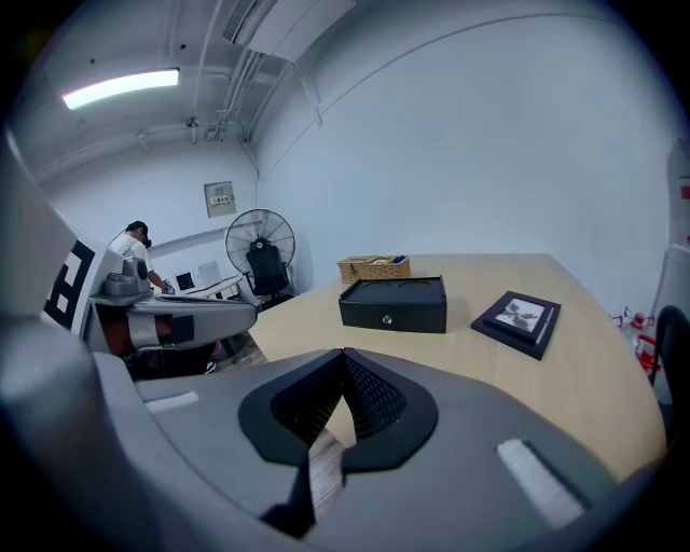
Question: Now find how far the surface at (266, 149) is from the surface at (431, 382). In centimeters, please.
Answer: Around 289 centimeters.

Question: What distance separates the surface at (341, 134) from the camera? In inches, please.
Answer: Around 43 inches.

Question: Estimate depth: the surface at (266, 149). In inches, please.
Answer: Around 76 inches.

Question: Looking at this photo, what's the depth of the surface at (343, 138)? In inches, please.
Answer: Around 43 inches.

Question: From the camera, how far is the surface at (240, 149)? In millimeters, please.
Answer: Around 2103 millimeters.

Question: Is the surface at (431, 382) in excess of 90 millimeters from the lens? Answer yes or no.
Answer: No.

